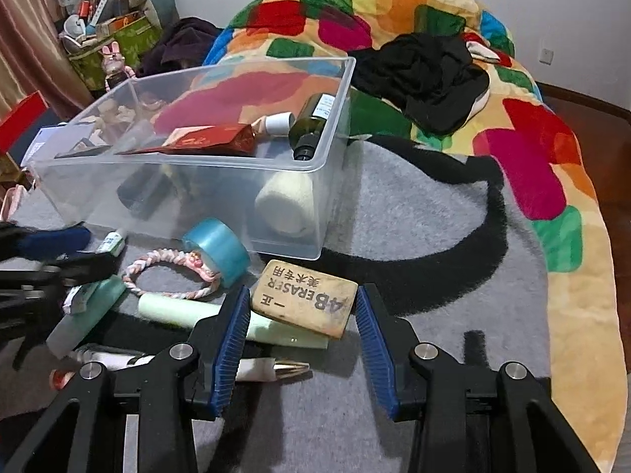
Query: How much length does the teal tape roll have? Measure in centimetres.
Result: 3.7
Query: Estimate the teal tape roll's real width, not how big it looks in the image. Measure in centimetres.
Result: 2.2
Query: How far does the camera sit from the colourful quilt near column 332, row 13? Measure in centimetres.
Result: 66.9
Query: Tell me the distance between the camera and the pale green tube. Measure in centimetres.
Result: 15.3
